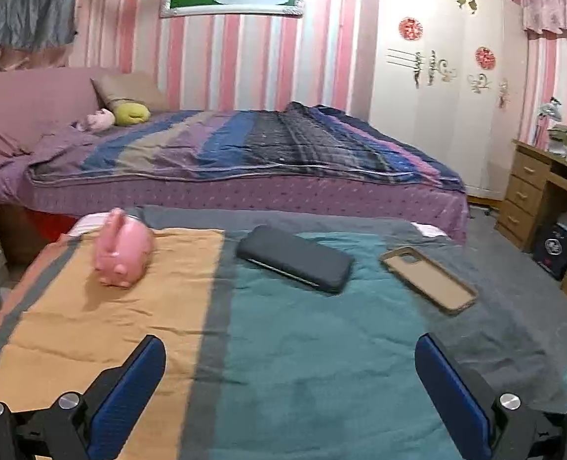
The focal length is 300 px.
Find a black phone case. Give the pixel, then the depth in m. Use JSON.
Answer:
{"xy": [295, 258], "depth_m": 0.403}

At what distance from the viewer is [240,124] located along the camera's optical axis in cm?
154.4

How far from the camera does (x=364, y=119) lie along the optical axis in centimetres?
230.4

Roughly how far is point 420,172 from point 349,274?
29.77 inches

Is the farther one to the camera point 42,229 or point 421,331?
point 42,229

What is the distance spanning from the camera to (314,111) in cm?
243.6

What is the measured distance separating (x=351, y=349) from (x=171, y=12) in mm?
3127

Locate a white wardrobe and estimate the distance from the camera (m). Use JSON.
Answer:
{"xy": [437, 87], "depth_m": 2.042}

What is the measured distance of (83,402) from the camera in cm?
6.0

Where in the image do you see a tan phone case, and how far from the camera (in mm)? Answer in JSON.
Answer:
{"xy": [429, 279], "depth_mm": 392}

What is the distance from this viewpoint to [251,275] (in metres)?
0.386

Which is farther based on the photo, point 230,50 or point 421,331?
point 230,50

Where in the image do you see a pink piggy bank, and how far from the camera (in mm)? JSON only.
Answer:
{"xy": [123, 250], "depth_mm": 326}

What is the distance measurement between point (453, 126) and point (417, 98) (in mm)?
409

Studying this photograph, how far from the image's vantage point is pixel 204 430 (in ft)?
0.635

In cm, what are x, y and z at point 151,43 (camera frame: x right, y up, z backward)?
(-125.5, 181.8, -233.1)

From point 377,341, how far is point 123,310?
0.924 ft

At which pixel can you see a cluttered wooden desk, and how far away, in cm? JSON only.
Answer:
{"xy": [536, 186], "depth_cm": 154.1}

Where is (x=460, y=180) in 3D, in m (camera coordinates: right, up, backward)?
(0.664, 0.200, -1.009)

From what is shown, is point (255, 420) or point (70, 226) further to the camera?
point (70, 226)

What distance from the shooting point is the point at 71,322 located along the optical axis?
270 mm

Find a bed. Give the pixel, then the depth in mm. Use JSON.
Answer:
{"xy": [239, 156], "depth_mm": 988}

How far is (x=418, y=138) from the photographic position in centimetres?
222.6
